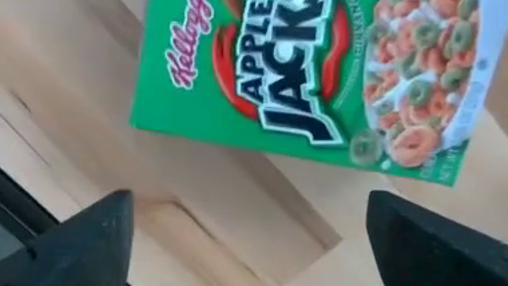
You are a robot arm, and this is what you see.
From the hand camera's perspective, the green cereal box @ column 251, row 60 is offset from the gripper centerline by 3.0 centimetres up.
The remaining forward travel before the fingers are even with the green cereal box @ column 251, row 60 is 3.7 centimetres.
